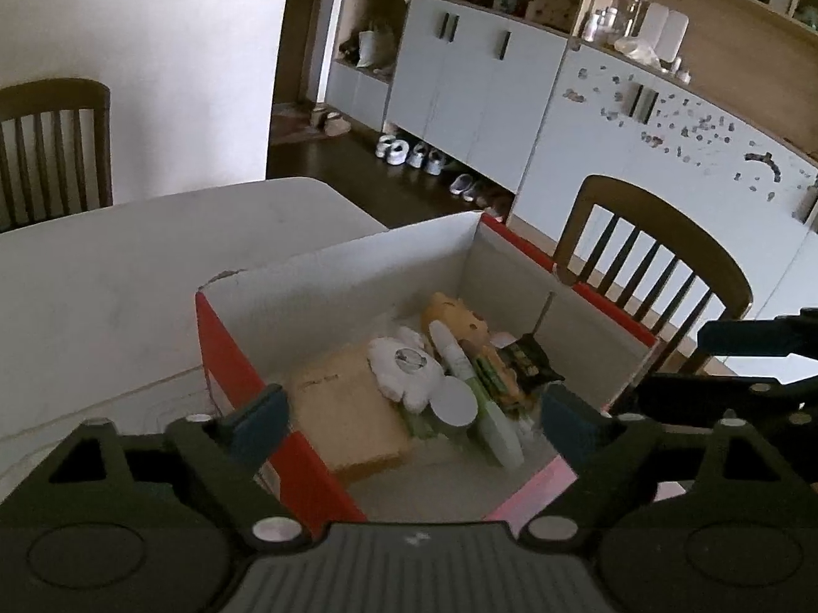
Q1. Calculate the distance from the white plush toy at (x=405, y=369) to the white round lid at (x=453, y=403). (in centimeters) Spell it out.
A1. five centimetres

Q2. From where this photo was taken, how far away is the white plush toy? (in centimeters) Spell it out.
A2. thirty centimetres

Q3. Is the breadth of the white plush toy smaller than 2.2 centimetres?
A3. no

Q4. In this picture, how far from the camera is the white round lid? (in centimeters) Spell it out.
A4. thirty-two centimetres

